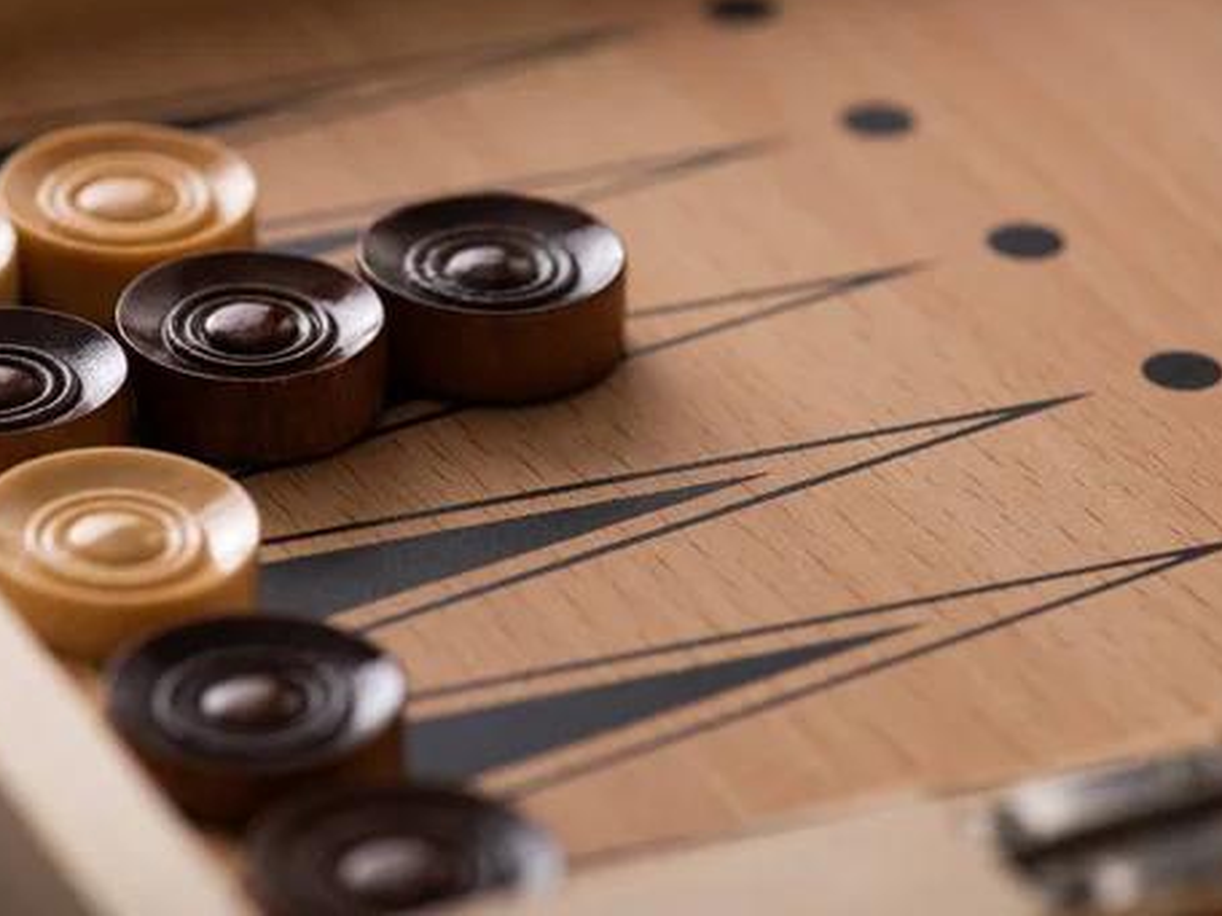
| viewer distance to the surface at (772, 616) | 444 millimeters |
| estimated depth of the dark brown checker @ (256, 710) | 410 millimeters |
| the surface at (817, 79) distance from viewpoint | 552 millimeters |
